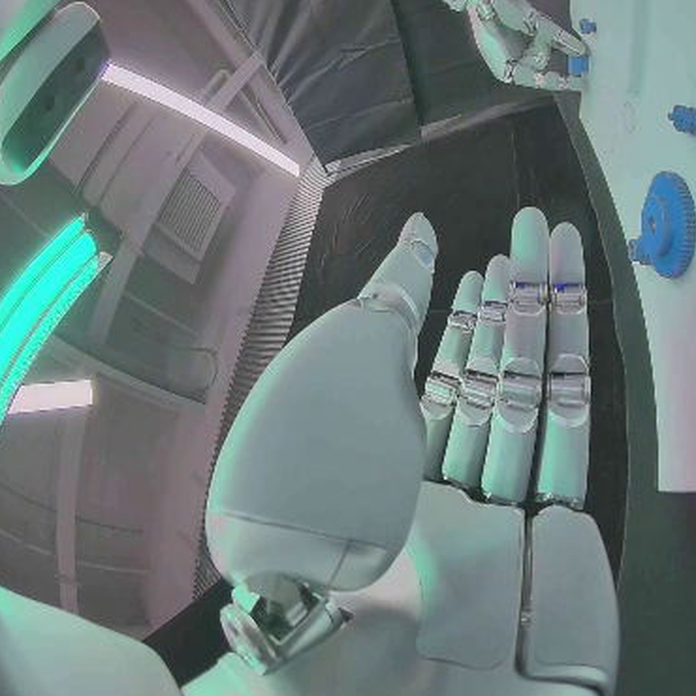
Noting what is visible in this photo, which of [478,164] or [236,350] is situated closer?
[478,164]

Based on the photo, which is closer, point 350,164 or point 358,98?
point 358,98

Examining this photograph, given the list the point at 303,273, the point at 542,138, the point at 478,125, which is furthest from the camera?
the point at 303,273

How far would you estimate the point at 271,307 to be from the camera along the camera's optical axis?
61.83 inches

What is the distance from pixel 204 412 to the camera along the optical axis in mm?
1817

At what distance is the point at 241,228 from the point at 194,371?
102.6 cm

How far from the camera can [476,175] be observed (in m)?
0.80

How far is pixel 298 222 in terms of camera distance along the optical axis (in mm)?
1669

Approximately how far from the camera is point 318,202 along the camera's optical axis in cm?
156.3

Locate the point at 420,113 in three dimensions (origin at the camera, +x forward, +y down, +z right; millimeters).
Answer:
(999, -913, 321)

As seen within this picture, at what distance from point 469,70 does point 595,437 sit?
120.2 cm

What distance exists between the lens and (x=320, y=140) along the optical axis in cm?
126.1

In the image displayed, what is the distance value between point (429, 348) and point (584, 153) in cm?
57.6

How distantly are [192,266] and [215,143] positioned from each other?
866mm

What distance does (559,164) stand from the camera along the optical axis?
1.891 feet

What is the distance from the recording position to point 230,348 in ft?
6.26

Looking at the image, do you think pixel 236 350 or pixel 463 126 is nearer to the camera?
pixel 463 126

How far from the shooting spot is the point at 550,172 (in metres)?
0.60

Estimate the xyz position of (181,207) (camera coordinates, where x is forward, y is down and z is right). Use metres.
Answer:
(1.704, -0.846, -1.347)

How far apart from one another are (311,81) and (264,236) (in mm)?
1268

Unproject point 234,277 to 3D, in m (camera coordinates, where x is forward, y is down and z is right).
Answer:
(2.007, -0.453, -0.954)

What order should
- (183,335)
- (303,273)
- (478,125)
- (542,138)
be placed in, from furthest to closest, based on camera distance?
(183,335) > (303,273) > (478,125) > (542,138)

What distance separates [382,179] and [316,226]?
0.47 meters
